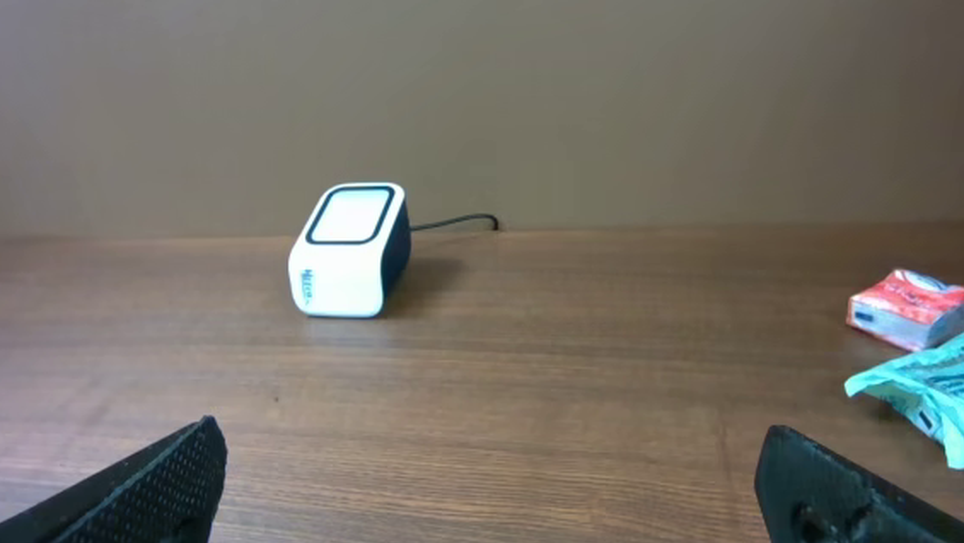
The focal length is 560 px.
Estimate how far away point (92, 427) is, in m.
0.395
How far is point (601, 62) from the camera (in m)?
0.541
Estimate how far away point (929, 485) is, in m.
0.288
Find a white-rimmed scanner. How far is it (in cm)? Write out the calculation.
Location: (350, 251)
Edge pixels: (292, 250), (410, 250)
Size in the image = 410 − 292 = 118 px
Real size ≈ 11.0 cm
Depth = focal length × real size / size in the image = 560 × 11.0 / 118 = 52.2 cm
